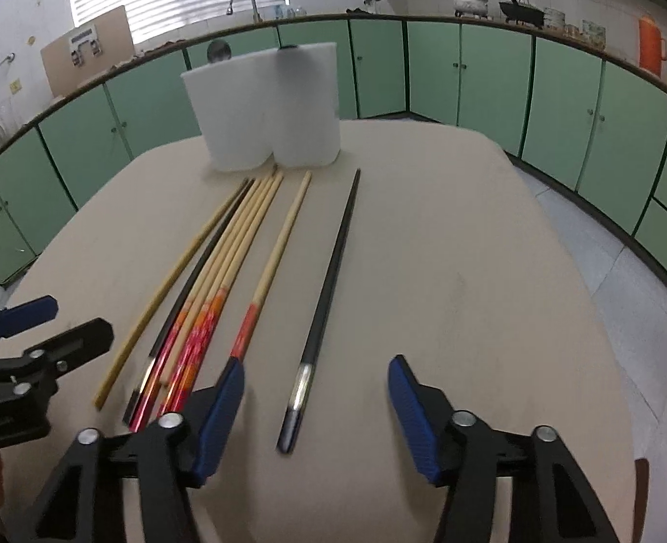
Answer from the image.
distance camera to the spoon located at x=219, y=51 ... 24 cm
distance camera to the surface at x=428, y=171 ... 26 cm
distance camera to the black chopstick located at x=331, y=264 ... 18 cm
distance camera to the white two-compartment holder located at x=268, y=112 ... 24 cm
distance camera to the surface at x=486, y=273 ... 16 cm
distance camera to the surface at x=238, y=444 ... 11 cm
